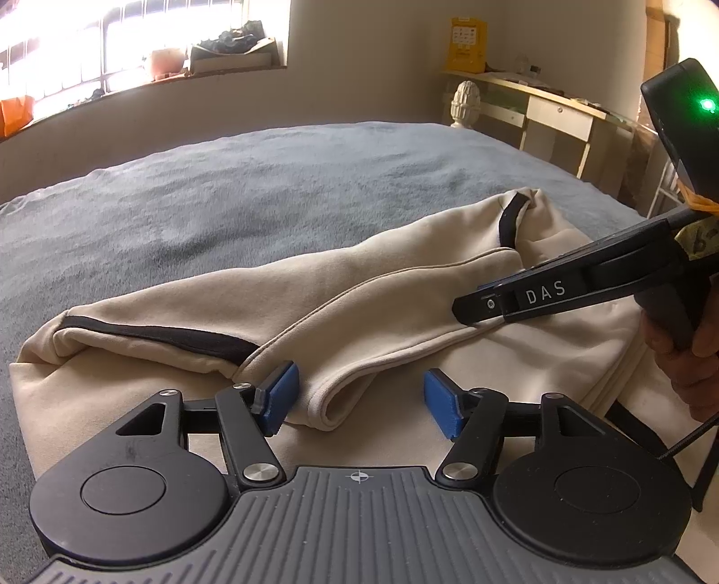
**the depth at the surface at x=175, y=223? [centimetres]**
Around 29 centimetres

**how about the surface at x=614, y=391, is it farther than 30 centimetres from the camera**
No

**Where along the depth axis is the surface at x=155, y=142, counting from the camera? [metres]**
Around 0.99 metres

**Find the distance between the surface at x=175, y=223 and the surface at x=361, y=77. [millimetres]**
Around 1266 millimetres

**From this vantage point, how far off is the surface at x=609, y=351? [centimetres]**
Around 16 centimetres

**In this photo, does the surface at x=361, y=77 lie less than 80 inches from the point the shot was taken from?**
Yes

